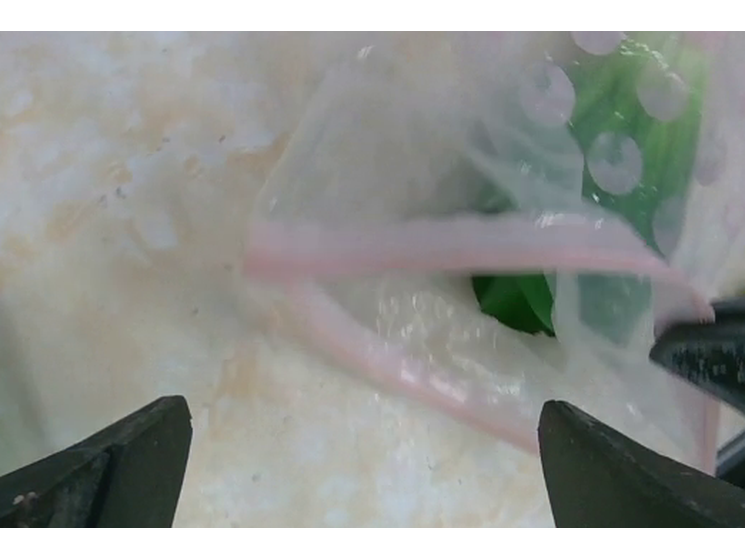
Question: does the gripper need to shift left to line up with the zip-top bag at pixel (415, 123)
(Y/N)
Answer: N

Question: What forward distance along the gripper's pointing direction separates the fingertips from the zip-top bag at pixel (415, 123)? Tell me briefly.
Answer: Approx. 174 mm.

